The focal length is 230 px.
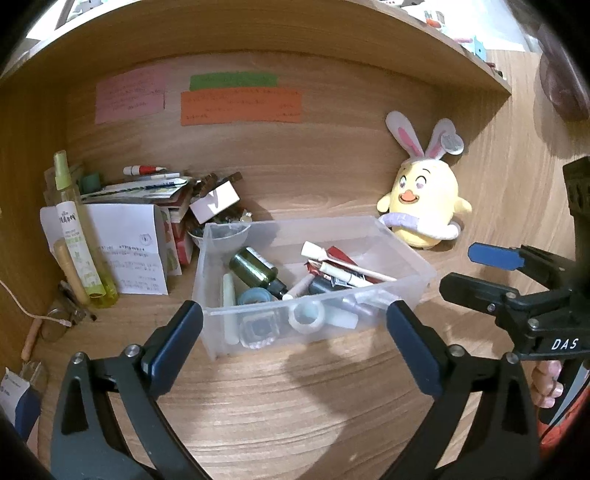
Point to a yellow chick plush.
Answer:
(424, 199)

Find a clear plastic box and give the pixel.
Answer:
[295, 222]

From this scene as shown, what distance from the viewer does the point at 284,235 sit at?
0.329 metres

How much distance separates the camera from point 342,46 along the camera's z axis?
0.259 m

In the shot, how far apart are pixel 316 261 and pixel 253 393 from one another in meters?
0.191

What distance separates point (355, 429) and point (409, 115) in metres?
0.543

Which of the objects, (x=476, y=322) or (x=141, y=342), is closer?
(x=141, y=342)

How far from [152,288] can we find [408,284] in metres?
0.327

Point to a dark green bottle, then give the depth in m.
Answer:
(254, 268), 0.268 m

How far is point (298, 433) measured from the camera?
0.454 feet

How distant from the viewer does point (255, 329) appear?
0.629ft

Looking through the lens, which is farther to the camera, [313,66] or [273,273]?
[313,66]

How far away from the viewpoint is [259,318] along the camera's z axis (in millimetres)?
184

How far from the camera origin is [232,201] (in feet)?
1.075

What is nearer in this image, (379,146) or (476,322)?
(476,322)

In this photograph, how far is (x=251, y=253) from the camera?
0.278m

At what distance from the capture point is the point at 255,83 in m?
0.310

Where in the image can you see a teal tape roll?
(254, 297)

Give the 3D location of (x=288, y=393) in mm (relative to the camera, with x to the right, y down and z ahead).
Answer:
(-6, 142, 175)

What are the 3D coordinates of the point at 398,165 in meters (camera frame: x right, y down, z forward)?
(0.231, -0.166, 0.452)

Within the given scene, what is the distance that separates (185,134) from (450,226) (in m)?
0.486

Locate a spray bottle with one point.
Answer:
(79, 236)
